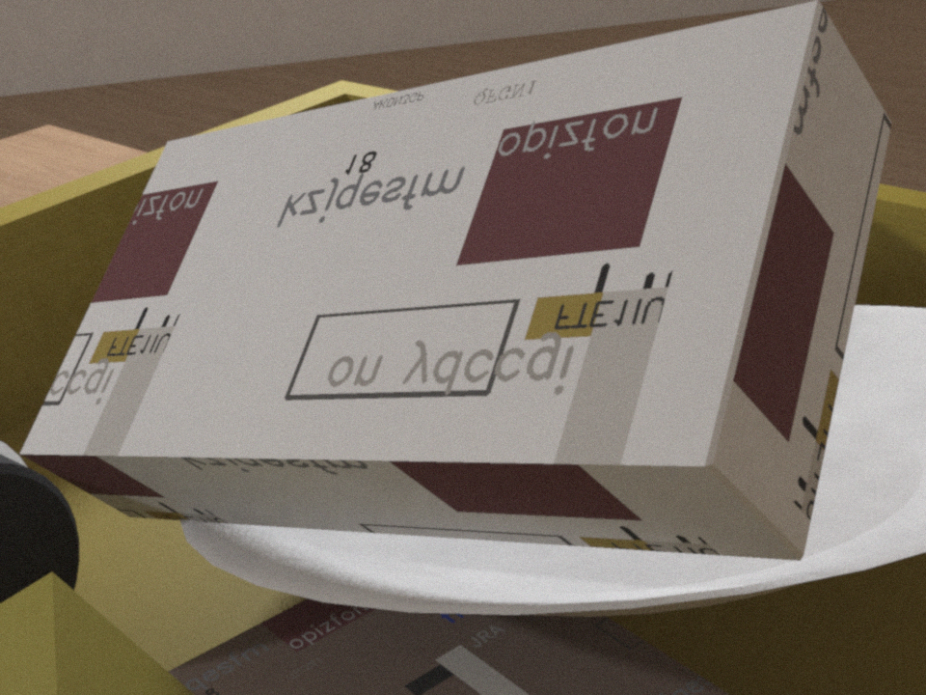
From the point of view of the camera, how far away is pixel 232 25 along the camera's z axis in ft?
10.853

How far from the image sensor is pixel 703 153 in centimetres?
23.3

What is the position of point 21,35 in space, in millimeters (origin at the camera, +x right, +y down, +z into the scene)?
(-1033, -730, 3161)

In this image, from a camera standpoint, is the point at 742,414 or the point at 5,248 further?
the point at 5,248

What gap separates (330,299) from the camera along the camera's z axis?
274 mm

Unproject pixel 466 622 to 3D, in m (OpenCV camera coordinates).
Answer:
(0.001, 0.065, 0.320)

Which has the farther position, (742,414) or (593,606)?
(593,606)

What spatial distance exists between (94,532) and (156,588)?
38 mm

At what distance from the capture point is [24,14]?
3.143m

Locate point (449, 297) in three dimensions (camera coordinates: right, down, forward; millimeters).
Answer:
(-2, -9, 253)

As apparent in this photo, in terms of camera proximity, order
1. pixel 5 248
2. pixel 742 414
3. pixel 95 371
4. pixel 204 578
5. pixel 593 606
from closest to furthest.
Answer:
pixel 742 414
pixel 593 606
pixel 95 371
pixel 204 578
pixel 5 248

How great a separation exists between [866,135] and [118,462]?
0.169 metres

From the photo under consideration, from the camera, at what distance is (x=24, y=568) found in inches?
12.82

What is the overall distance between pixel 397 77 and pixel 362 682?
3.037 metres

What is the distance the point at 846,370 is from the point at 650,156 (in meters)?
0.182

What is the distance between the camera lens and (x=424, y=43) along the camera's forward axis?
348.5 cm

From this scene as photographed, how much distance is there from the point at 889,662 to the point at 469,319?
0.568 ft

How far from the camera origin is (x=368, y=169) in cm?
29.0

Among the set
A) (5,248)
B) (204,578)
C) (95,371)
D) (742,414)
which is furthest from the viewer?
(5,248)

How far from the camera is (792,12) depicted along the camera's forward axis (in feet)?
0.781

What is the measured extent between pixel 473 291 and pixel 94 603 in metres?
0.187

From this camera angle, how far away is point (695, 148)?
0.235 m
